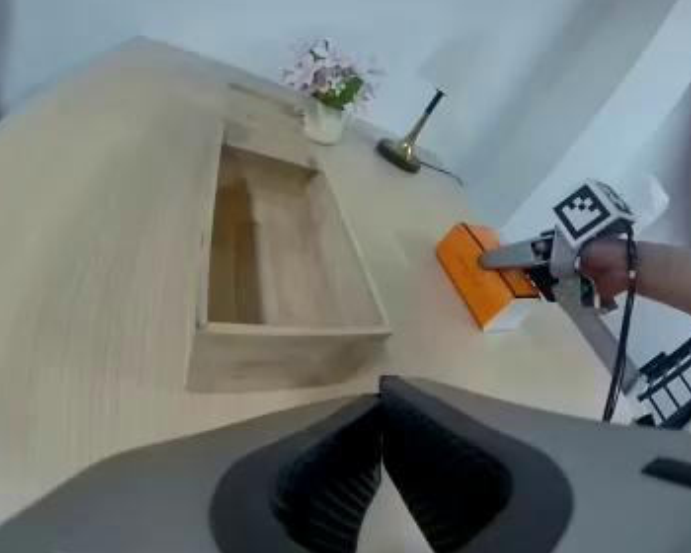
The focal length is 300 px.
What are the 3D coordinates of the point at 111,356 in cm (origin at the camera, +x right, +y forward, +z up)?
(-14.9, 16.7, -5.4)

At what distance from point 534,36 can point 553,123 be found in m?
0.35

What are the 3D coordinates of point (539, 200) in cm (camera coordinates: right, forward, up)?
(78.5, 102.5, 29.5)

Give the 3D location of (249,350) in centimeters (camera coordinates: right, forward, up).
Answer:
(-5.2, 16.0, -4.1)

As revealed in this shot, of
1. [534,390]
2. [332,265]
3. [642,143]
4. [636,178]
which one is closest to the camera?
[332,265]

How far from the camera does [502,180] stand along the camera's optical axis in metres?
1.09

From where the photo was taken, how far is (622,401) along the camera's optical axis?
1.458 ft

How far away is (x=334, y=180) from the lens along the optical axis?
0.48 meters

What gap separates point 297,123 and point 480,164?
101.7 centimetres

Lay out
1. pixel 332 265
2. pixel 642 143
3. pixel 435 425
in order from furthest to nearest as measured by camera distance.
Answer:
pixel 642 143
pixel 332 265
pixel 435 425

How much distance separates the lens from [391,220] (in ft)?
1.59

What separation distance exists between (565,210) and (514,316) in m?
0.17

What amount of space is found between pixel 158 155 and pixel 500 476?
405 mm

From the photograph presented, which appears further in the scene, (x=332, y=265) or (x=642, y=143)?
(x=642, y=143)

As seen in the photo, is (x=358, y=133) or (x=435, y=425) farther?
(x=358, y=133)

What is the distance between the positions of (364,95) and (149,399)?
0.56 m

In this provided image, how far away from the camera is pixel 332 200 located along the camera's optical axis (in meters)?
0.27

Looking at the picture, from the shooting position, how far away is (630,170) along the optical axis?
110.7 cm

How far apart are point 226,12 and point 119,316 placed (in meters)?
0.78

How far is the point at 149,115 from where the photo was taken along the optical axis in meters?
0.35

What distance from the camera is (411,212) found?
541mm

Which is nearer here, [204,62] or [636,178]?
[204,62]

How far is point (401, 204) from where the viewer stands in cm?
54.4
